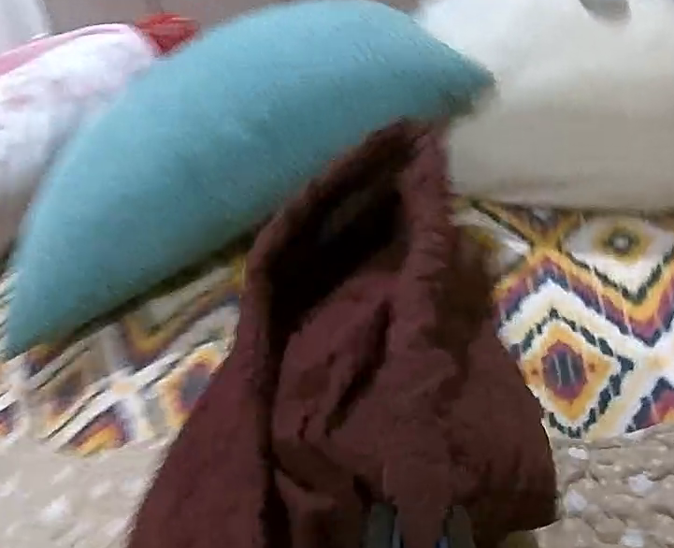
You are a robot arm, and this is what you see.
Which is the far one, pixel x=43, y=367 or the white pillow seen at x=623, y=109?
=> pixel x=43, y=367
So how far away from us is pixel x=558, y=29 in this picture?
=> 15.2 inches
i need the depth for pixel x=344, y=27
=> 16.0 inches
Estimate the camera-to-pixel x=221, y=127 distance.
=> 15.5 inches
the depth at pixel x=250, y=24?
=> 18.0 inches
